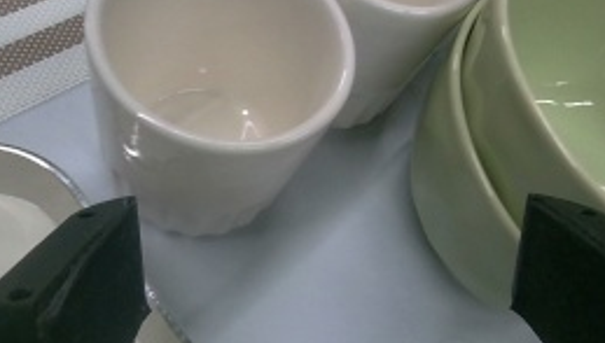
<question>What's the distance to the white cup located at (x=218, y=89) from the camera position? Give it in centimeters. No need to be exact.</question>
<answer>Around 18 centimeters.</answer>
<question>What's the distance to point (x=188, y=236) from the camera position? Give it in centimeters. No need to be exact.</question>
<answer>Around 16 centimeters.</answer>
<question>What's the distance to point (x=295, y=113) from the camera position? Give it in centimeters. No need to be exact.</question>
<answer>Around 15 centimeters.</answer>
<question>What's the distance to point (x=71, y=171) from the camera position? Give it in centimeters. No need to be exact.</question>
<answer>Around 16 centimeters.</answer>
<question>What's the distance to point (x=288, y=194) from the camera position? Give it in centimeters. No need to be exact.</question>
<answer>Around 18 centimeters.</answer>
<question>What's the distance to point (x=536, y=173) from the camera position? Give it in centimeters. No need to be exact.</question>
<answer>Around 12 centimeters.</answer>
